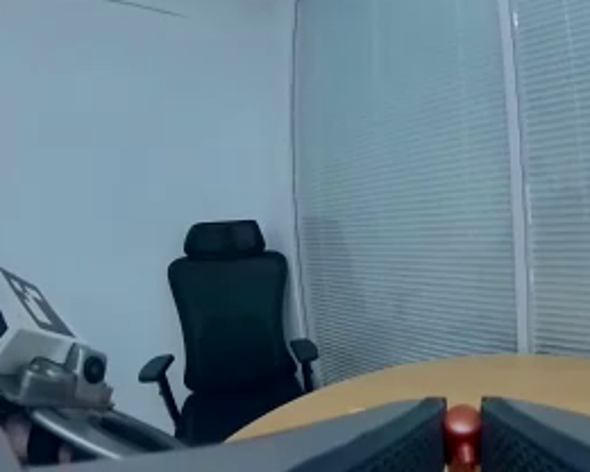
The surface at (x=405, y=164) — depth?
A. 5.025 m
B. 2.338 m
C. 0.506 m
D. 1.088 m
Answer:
D. 1.088 m
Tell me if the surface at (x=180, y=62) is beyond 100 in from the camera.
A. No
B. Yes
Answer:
A. No
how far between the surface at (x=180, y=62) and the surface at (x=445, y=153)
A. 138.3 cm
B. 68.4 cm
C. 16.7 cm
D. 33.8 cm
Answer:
A. 138.3 cm
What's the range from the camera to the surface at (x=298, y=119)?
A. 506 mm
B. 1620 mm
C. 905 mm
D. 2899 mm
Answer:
B. 1620 mm
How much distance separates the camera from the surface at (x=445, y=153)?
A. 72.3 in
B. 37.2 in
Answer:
B. 37.2 in
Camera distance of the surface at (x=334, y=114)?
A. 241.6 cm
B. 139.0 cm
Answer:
B. 139.0 cm
